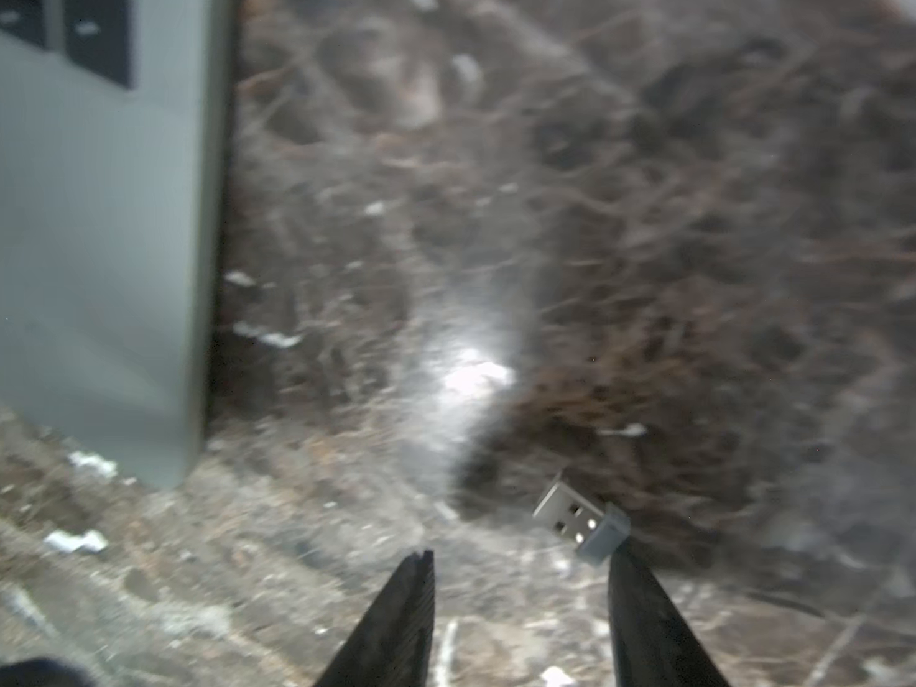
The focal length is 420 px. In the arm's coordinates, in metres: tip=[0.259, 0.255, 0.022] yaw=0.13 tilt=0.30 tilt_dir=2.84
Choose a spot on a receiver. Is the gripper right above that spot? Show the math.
Receiver: pixel (582, 521)
Where the gripper would land: (528, 537)
Error right in the picture ≈ 0.013 m
Error up in the picture ≈ 0.009 m
Picture right, in the arm's axes = (cos(yaw), sin(yaw)) = (cos(0.13), sin(0.13)) = (0.992, 0.130)
Picture up, in the arm's axes = (-sin(yaw), cos(yaw)) = (-0.130, 0.992)
Move = error right × picture right + error up × picture up = 0.013 × (0.992, 0.130) + 0.009 × (-0.130, 0.992) = (0.012, 0.011) m
Target = tip + move = (0.259, 0.255) + (0.012, 0.011) = (0.271, 0.266) m
Length of the move = √(0.012² + 0.011²) = 0.016 m
Lined up (within 0.02 m)? 0.016 < 0.02, so yes
